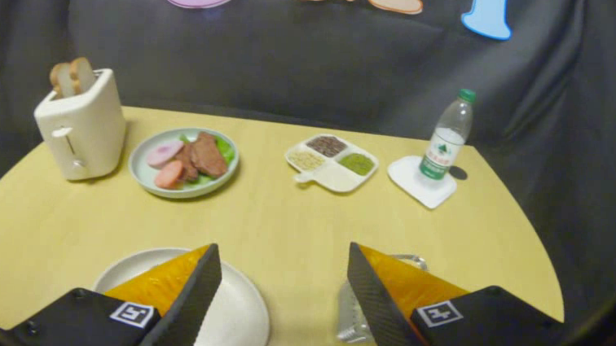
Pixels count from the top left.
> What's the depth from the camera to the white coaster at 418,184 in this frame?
Roughly 19.9 in.
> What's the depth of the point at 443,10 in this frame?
Roughly 18.4 in.
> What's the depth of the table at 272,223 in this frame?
Roughly 16.0 in.
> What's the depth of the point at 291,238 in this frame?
Roughly 15.3 in.
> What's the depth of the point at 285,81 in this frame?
Roughly 25.0 in.
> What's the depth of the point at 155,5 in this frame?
Roughly 18.8 in.
